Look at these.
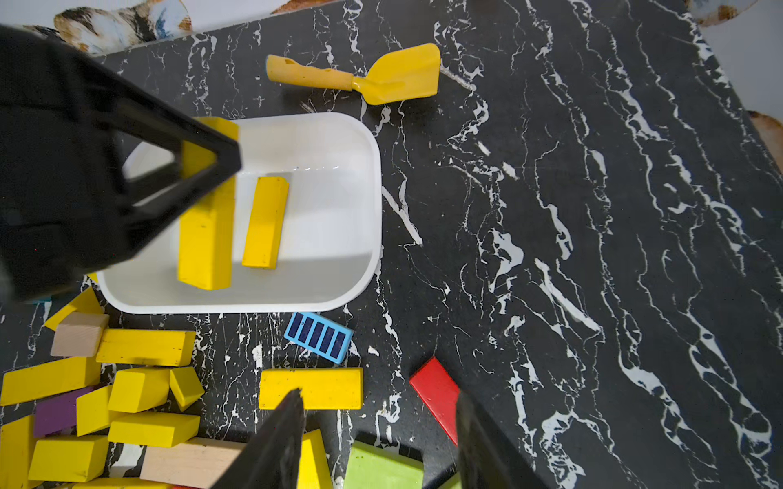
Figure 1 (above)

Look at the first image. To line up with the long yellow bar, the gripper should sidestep left.
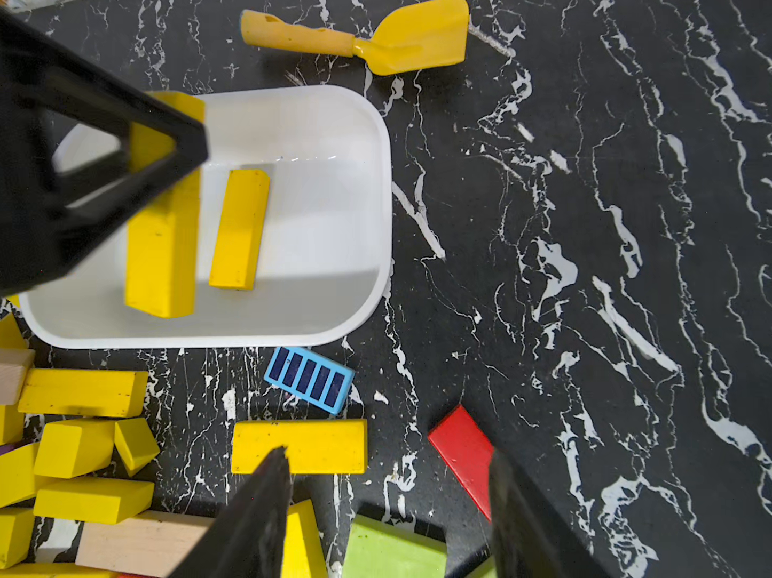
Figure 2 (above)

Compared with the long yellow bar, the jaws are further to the right in the image.
